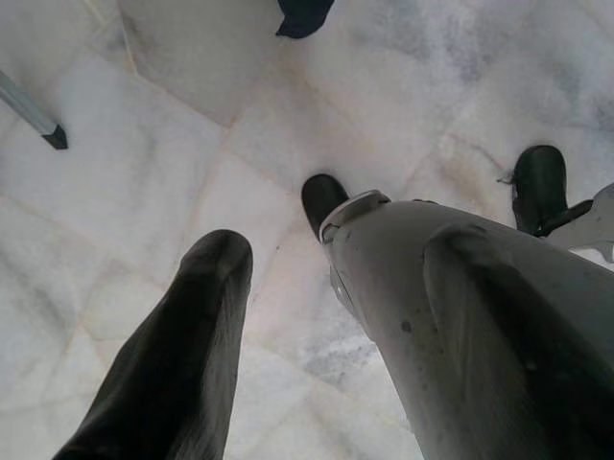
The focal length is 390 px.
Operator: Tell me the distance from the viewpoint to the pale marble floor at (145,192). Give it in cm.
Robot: Its depth is about 61 centimeters.
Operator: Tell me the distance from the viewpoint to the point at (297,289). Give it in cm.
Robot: Its depth is about 63 centimeters.
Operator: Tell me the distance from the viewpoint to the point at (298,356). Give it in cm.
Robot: Its depth is about 65 centimeters.
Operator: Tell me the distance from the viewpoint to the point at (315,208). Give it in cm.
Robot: Its depth is about 58 centimeters.
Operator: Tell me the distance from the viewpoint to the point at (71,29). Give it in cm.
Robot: Its depth is about 57 centimeters.
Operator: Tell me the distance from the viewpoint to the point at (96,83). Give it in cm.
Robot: Its depth is about 58 centimeters.
